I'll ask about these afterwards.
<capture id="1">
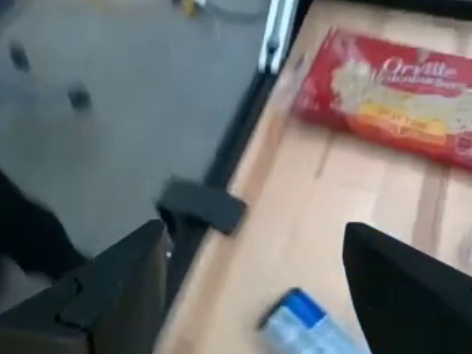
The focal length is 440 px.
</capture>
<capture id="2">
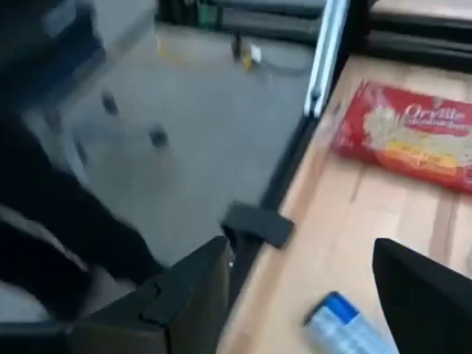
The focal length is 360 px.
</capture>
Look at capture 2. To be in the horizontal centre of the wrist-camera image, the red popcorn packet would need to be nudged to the left.
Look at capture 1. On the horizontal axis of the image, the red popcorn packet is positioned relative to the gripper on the right.
